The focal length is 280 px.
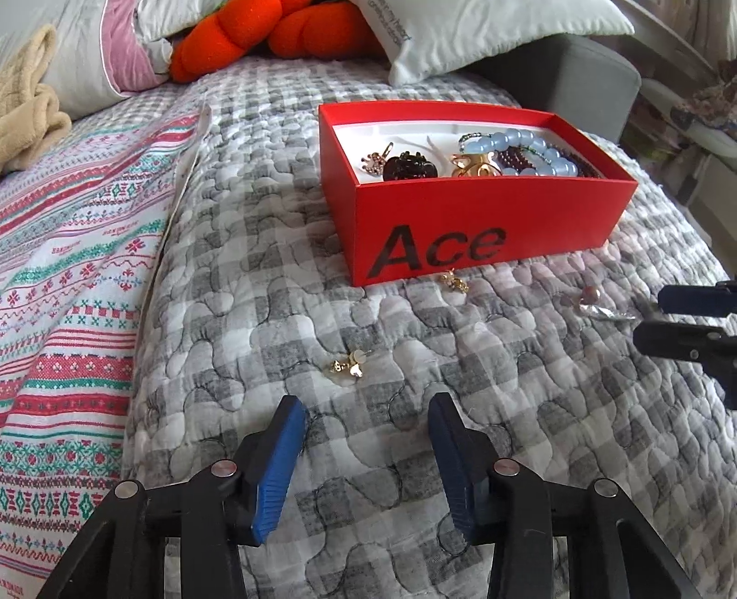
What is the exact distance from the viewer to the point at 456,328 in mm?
150

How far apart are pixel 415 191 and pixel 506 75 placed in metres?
0.478

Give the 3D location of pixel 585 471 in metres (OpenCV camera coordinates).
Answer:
(0.090, 0.067, 0.108)

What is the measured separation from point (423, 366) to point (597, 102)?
50.2 centimetres

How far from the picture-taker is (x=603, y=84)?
0.319 metres

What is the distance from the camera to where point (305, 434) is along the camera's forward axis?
0.381 ft

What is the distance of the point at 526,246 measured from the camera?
0.173m

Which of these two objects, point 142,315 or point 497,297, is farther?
point 142,315

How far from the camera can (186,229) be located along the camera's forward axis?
0.649 feet

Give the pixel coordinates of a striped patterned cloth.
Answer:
[68,275]

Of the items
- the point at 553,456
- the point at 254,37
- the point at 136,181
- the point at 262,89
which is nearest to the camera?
the point at 553,456

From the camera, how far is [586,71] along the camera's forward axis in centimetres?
30.6

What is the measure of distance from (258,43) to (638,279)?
737 mm

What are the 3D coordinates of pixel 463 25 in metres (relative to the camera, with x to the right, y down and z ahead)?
(0.122, -0.373, 0.314)

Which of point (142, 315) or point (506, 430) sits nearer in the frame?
point (506, 430)

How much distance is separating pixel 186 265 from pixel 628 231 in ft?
1.056

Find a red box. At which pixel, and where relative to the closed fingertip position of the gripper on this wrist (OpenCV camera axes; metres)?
(459, 221), offset (0.041, -0.075, 0.014)

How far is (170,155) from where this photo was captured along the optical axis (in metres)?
0.303

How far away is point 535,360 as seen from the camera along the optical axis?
0.141 m
